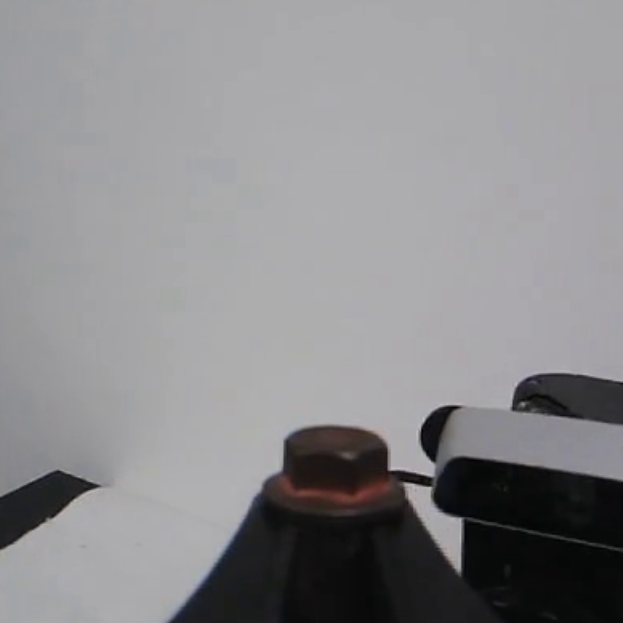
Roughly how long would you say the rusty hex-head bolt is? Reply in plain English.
The span of the rusty hex-head bolt along its longest direction is 1.4 cm.
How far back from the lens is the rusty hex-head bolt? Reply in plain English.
The depth of the rusty hex-head bolt is 10.4 cm.
